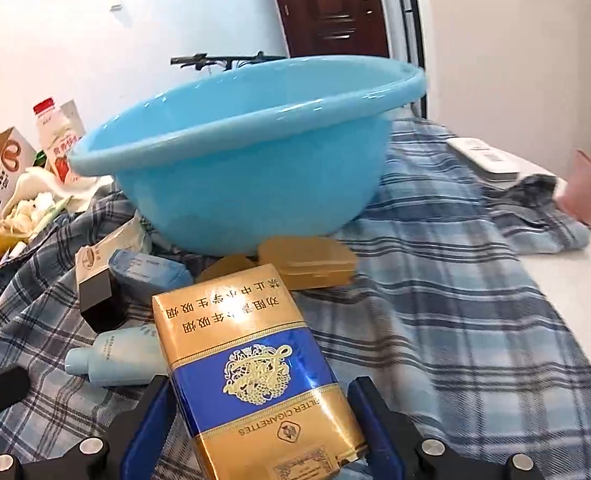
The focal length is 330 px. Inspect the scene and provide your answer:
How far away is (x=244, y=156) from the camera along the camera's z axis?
168 millimetres

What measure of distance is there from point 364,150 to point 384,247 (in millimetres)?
73

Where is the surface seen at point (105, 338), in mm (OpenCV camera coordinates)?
(-128, 63, 186)

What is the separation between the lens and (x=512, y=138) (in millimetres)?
1272

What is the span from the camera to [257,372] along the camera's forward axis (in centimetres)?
9.9

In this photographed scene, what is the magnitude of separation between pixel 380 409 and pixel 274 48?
361.0 centimetres

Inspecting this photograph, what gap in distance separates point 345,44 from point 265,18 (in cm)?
101.8

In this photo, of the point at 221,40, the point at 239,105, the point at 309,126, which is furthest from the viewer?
the point at 221,40

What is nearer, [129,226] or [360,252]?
[360,252]

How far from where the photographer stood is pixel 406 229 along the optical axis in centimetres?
25.2

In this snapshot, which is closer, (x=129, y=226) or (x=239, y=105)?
(x=129, y=226)

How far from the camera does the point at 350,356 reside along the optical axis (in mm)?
175

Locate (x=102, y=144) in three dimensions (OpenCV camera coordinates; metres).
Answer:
(-0.174, -0.096, 0.257)

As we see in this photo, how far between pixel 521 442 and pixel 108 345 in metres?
0.254

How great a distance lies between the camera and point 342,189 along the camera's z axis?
0.720 feet

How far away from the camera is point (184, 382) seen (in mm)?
94

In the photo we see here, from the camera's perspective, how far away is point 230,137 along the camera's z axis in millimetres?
141

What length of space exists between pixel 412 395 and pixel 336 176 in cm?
13.6

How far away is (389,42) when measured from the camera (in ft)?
10.493

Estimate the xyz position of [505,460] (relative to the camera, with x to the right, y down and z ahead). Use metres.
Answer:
(0.109, 0.100, 0.110)

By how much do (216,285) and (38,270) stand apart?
0.263 m

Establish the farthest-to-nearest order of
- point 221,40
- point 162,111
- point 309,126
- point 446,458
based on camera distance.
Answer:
point 221,40, point 162,111, point 309,126, point 446,458

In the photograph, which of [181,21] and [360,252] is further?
[181,21]
